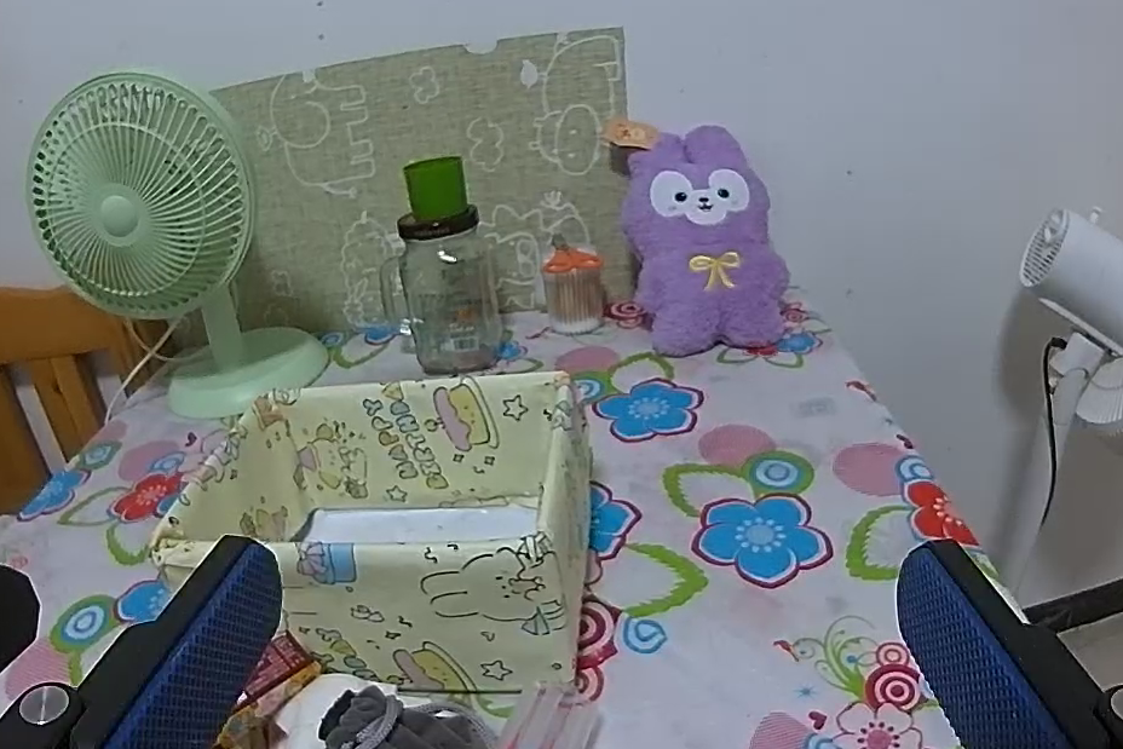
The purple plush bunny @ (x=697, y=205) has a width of 12.0 centimeters.
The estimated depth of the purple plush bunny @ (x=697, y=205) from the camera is 65.4 centimeters.
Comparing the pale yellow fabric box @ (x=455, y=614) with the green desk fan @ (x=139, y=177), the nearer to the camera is the pale yellow fabric box.
